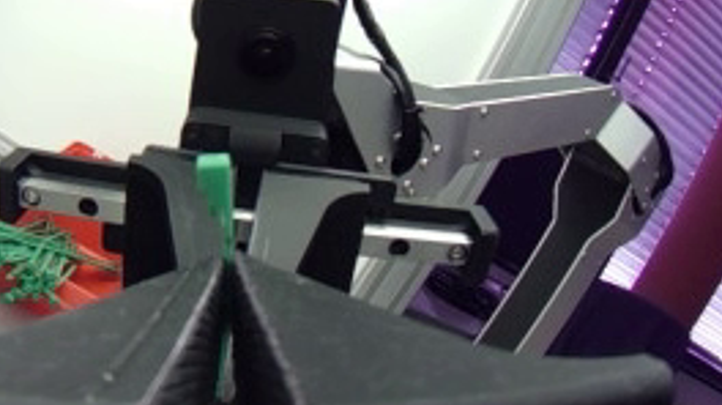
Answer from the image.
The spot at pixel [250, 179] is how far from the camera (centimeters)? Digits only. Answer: 19.0
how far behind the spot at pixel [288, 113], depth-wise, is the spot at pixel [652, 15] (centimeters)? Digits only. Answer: 238.5
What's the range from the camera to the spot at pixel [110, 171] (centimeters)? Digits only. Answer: 19.1
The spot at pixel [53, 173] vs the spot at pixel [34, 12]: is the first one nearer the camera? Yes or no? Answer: Yes
